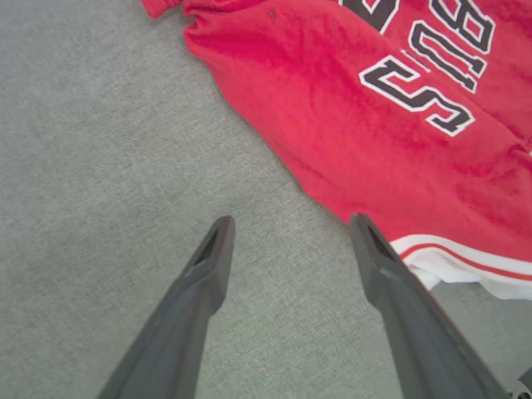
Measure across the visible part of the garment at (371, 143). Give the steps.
Real span ≈ 13.0 cm
Edge pixels: (315, 199), (443, 73)
Span in the image = √((443 − 315)² + (199 − 73)²) = 180 px
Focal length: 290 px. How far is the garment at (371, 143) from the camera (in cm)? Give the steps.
Depth = focal length × real span / span in the image = 290 × 13.0 / 180 = 20.9 cm
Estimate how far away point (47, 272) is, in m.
0.177
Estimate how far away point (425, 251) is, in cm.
19.6
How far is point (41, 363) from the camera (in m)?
0.174
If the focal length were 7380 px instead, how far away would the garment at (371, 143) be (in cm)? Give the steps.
Depth = focal length × real span / span in the image = 7380 × 13.0 / 180 = 533.0 cm
